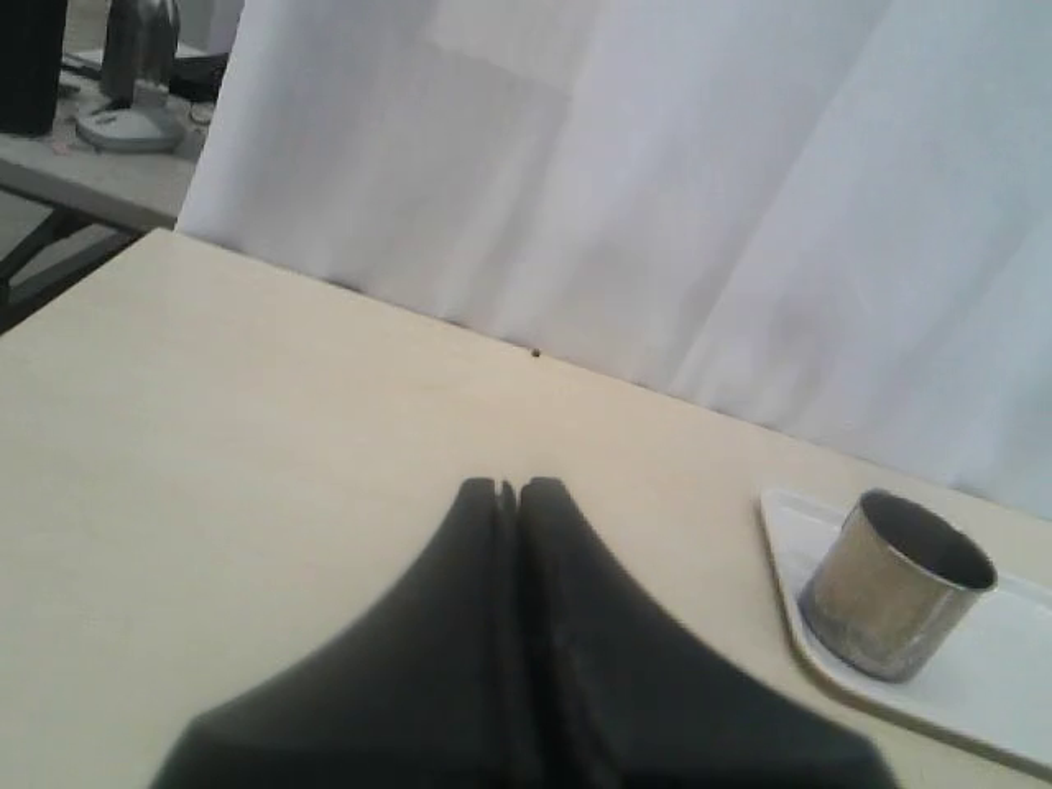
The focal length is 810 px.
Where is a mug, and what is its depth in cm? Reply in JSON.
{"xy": [899, 576], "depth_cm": 44.8}
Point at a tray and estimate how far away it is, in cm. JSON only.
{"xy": [980, 697], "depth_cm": 48.7}
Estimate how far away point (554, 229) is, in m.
0.640
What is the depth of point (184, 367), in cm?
49.9
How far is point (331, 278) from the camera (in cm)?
66.7
